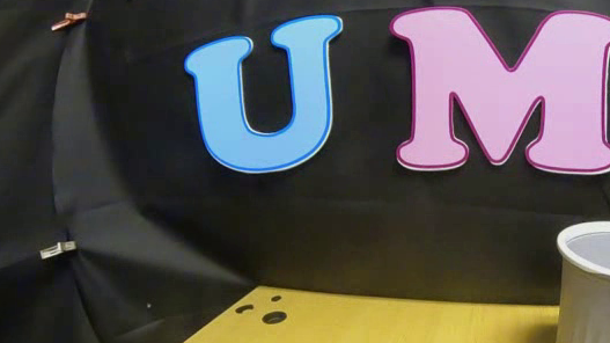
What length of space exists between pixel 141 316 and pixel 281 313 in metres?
0.42

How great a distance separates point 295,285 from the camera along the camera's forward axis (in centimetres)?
76.6

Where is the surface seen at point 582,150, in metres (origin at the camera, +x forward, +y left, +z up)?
(0.428, -0.389, 0.056)

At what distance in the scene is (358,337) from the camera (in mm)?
566

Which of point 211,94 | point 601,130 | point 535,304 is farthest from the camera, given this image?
point 211,94

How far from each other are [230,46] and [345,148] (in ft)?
1.05

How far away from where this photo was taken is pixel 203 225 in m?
0.80

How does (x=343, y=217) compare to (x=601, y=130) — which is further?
(x=343, y=217)

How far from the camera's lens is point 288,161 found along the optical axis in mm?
655

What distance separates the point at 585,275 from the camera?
0.805 ft

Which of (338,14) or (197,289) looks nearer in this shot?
(338,14)

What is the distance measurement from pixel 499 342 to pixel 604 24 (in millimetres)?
596

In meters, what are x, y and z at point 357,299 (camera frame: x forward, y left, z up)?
(0.707, -0.098, -0.292)

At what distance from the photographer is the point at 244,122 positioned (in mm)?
674

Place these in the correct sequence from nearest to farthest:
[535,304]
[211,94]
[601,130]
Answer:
[601,130], [535,304], [211,94]

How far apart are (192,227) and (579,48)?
826 mm

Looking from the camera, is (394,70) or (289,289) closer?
(394,70)

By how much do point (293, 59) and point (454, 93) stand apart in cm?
27.3

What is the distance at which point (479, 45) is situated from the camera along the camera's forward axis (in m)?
0.47

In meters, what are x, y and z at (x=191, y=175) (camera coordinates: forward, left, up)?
(0.774, 0.245, 0.002)

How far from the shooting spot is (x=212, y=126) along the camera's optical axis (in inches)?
27.81

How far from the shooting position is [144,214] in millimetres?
860

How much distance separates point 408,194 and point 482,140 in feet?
0.51
